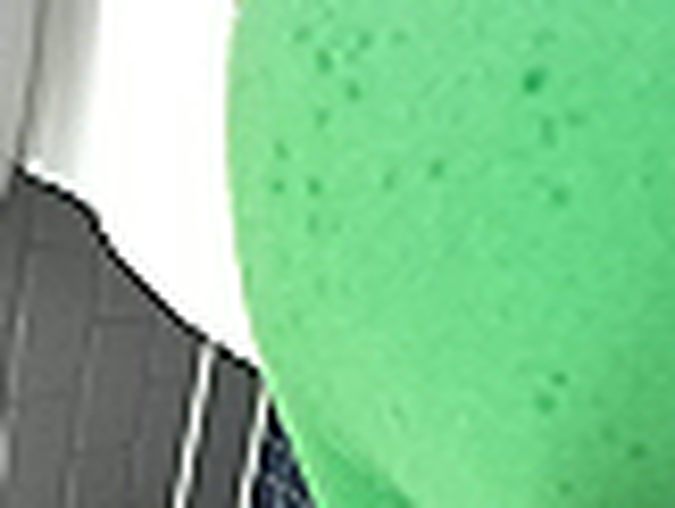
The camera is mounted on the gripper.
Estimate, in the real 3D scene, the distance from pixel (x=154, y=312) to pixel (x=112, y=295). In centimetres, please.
5.7

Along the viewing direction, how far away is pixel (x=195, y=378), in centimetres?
93.5

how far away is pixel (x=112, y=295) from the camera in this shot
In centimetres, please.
83.2

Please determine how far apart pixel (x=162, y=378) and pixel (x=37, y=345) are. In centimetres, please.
15.6

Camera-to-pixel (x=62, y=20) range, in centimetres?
53.2

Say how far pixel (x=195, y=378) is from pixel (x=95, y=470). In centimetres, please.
15.0

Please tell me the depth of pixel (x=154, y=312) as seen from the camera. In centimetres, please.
87.3

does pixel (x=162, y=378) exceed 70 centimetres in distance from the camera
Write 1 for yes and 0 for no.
1

